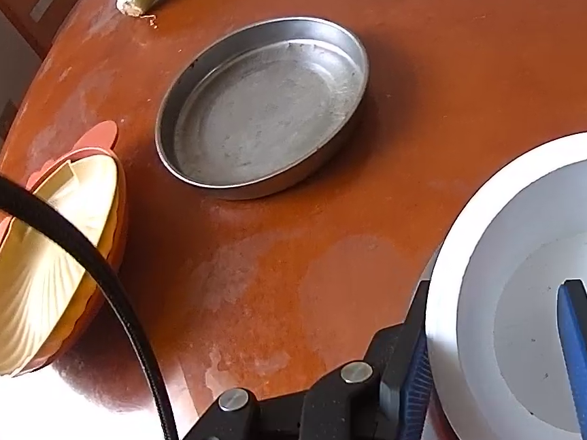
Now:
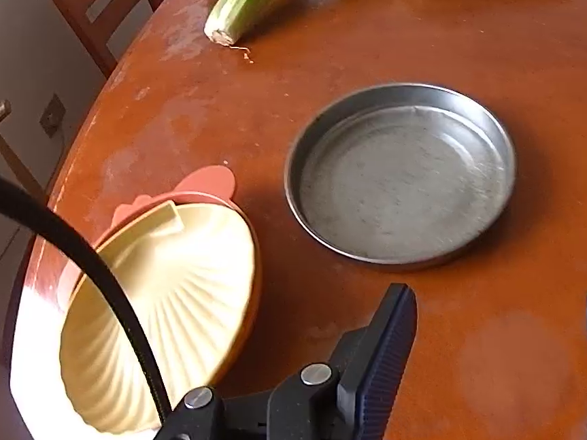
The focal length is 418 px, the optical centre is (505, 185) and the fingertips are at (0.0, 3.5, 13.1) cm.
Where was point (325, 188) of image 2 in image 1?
[197, 130]
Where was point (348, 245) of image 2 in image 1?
[208, 179]
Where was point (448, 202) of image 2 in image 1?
[306, 128]
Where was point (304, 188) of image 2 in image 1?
[178, 132]
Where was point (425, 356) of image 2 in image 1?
[269, 287]
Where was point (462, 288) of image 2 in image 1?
[311, 212]
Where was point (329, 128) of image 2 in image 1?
[206, 74]
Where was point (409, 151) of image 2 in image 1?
[277, 84]
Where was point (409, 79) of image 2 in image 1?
[283, 15]
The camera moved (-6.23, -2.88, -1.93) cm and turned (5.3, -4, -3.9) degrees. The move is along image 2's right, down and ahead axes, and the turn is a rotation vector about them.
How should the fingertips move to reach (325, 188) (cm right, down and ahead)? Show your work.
Same point in image 1: (197, 130)
Lens distortion: too large to triangulate
Estimated depth ≈ 24.1 cm
Right of the camera ≈ -11.1 cm
Down from the camera ≈ 0.2 cm
Offset = (right, down, depth) − fingertips = (-11.1, 0.2, 24.1) − (0.0, 3.5, 13.1) = (-11.1, -3.3, 11.0) cm
Between the fingers? no
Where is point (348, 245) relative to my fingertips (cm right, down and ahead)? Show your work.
Same point in image 1: (208, 179)
Lens distortion: too large to triangulate
Estimated depth ≈ 22.1 cm
Right of the camera ≈ -8.8 cm
Down from the camera ≈ 3.4 cm
Offset = (right, down, depth) − fingertips = (-8.8, 3.4, 22.1) − (0.0, 3.5, 13.1) = (-8.8, -0.1, 9.0) cm
Between the fingers? no
